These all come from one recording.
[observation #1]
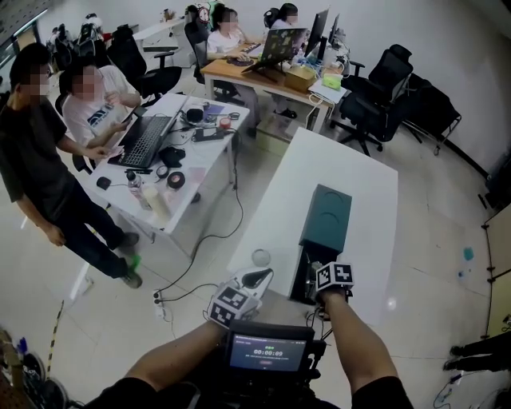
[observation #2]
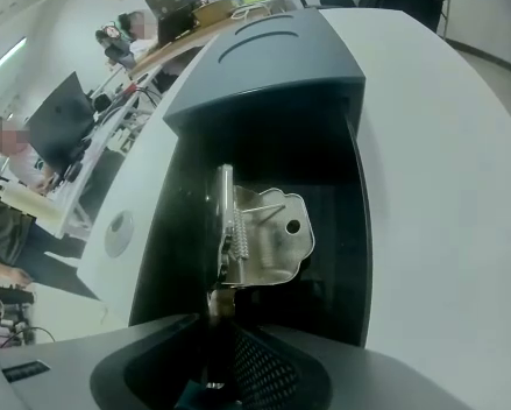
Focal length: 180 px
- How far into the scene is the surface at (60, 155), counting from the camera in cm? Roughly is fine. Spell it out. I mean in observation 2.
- Forty-five centimetres
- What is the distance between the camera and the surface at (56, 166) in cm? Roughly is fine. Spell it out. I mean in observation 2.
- Forty-three centimetres
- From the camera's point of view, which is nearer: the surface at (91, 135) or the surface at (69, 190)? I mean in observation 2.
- The surface at (69, 190)
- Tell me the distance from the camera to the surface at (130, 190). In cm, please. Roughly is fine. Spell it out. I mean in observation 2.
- Twenty-six centimetres
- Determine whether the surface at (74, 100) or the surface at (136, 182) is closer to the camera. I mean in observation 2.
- The surface at (136, 182)
